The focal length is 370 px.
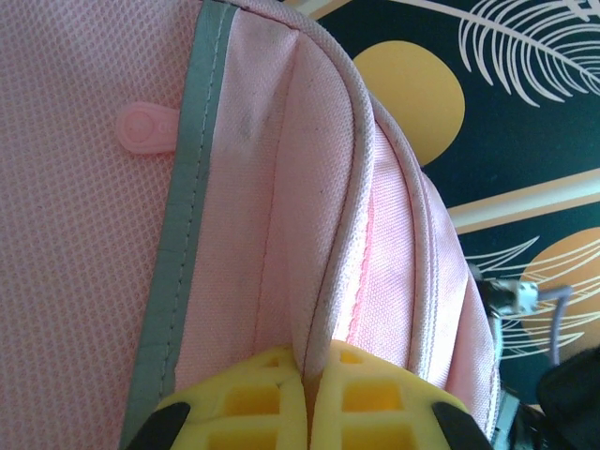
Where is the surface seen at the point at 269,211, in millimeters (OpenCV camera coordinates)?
(-8, -4, 104)

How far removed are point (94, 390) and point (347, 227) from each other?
7.6cm

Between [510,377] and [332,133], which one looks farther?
[510,377]

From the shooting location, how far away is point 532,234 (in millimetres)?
505

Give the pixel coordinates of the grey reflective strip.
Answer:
(192,187)

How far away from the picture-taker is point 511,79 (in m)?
0.452

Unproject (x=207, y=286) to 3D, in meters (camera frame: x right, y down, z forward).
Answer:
(-0.024, 0.016, 0.099)

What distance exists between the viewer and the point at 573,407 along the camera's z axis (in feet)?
0.729

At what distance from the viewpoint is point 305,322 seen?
0.276 ft

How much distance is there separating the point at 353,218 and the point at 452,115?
0.468 m

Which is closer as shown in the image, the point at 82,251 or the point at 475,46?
the point at 82,251

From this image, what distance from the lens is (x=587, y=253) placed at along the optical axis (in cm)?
48.9

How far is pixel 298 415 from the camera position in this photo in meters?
0.061

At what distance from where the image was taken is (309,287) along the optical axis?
0.085 m

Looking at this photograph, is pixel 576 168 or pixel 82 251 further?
pixel 576 168

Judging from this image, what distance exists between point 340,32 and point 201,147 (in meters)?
0.471

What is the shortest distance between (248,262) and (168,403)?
45 millimetres

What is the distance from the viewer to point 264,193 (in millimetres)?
105
